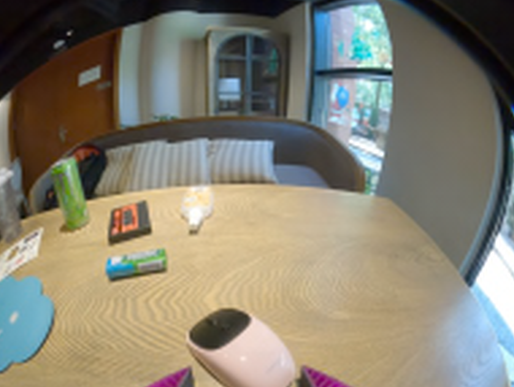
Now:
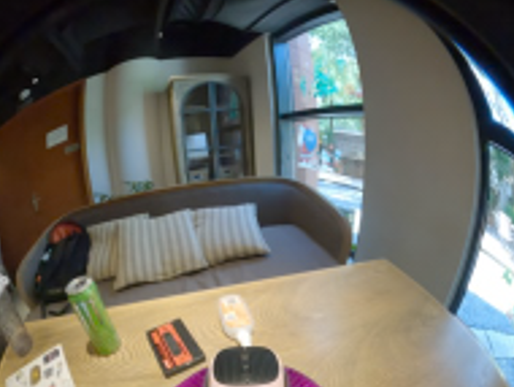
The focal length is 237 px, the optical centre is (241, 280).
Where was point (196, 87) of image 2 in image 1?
[233, 38]
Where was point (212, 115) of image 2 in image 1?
[247, 63]
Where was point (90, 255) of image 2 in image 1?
[103, 174]
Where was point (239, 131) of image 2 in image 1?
[275, 82]
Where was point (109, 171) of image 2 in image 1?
[139, 107]
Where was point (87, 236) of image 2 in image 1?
[105, 158]
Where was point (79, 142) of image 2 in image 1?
[112, 80]
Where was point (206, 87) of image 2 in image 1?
[244, 39]
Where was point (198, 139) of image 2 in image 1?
[231, 83]
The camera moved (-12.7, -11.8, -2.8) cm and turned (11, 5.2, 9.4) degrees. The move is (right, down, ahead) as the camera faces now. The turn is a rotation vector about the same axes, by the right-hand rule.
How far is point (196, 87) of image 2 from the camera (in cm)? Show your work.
In image 1: (233, 38)
Lens distortion: too large to triangulate
Estimated depth ≈ 174.8 cm
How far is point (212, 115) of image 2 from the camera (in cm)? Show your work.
In image 1: (247, 63)
Lens distortion: too large to triangulate
Estimated depth ≈ 195.5 cm
